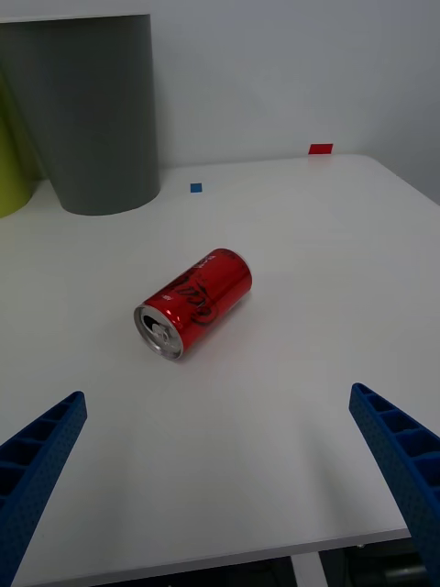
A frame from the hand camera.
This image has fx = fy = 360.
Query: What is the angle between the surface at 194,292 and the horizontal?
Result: Approximately 24 deg.
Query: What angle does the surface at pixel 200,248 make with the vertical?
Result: Approximately 90 deg.
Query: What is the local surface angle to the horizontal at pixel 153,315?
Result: Approximately 85 deg.
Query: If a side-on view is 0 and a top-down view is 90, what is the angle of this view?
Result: Approximately 38 deg.
